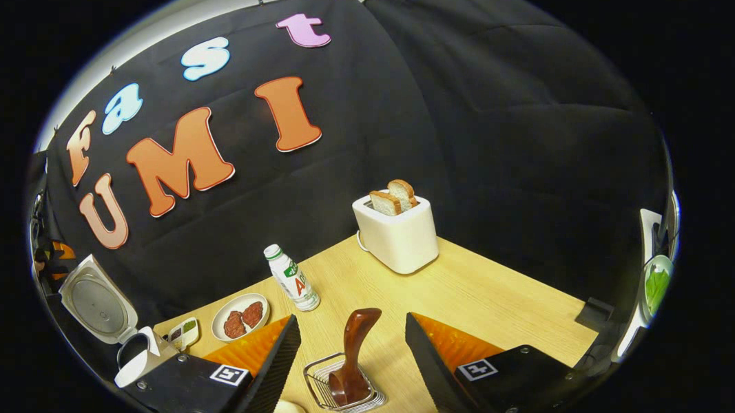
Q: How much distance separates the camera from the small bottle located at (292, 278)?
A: Maybe 0.406 m.
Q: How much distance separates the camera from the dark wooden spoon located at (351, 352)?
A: Maybe 0.172 m.
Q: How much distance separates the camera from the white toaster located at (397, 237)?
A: Maybe 0.418 m.
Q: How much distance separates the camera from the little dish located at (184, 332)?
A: Maybe 0.396 m.
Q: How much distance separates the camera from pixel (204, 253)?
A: Maybe 0.603 m.
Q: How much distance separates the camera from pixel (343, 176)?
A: Maybe 0.756 m.
